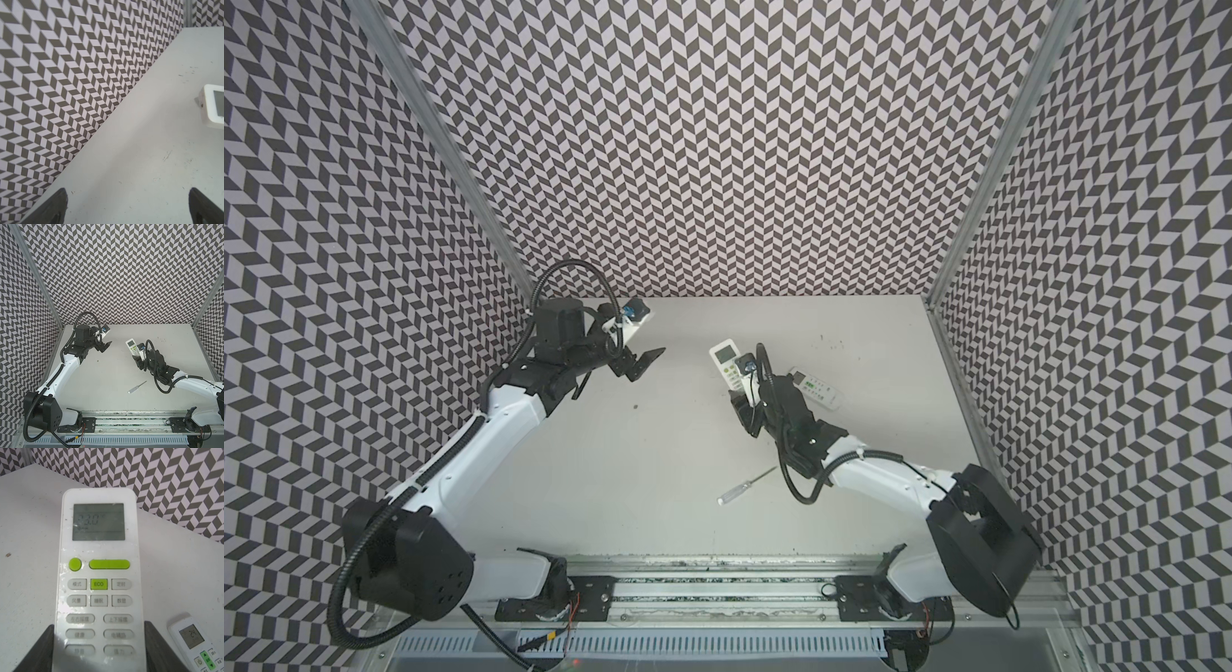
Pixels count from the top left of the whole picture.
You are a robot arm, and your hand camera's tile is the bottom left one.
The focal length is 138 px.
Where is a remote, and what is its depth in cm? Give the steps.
Position in the image: (99, 573)
Edge pixels: (57, 581), (140, 579)
Size in the image = sqrt((140 - 57)**2 + (581 - 579)**2) = 83 px
Actual size ~ 5.4 cm
Distance from the camera = focal length * actual size / size in the image = 138 * 5.4 / 83 = 9.0 cm
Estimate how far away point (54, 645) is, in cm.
8.1
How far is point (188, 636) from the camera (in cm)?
24.0
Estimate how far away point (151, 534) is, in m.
0.417
